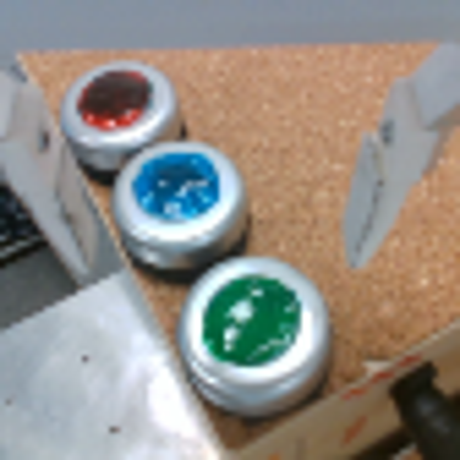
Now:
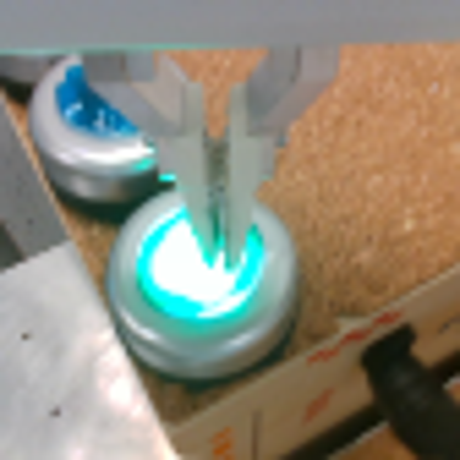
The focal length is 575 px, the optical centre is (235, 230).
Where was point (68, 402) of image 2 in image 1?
[124, 422]
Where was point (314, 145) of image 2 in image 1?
[343, 212]
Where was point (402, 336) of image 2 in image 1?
[424, 373]
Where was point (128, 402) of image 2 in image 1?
[179, 424]
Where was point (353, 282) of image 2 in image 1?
[377, 331]
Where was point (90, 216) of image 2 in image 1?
[160, 277]
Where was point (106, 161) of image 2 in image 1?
[176, 238]
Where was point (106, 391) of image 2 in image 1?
[159, 412]
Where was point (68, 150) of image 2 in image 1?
[146, 230]
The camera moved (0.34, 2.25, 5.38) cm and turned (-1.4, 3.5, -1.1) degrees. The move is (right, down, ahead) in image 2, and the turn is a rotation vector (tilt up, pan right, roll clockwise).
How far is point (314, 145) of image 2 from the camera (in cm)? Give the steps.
Match in image 1: (343, 212)
Lens distortion: small
With the camera's turn undone = (343, 212) rotated by (1.4, -3.5, 1.1) degrees = (308, 200)
Parallax in y = 200 - 145 = 55 px
Pixels from centre = 200 - 230 = -30 px
Depth = (focal length × move down - pixels from centre × move ahead) / parallax = (575 × 2.25 - (-30) × 5.38) / 55 = (1293.75 - (-161.4)) / 55 = 1455.15 / 55 = 26.5 cm
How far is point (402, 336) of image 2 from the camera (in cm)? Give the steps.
Match in image 1: (424, 373)
Lens distortion: small
With the camera's turn undone = (424, 373) rotated by (1.4, -3.5, 1.1) degrees = (382, 359)
Parallax in y = 359 - 336 = 23 px
Pixels from centre = 359 - 230 = 129 px
Depth = (focal length × move down - pixels from centre × move ahead) / parallax = (575 × 2.25 - 129 × 5.38) / 23 = (1293.75 - 694.02) / 23 = 599.73 / 23 = 26.1 cm
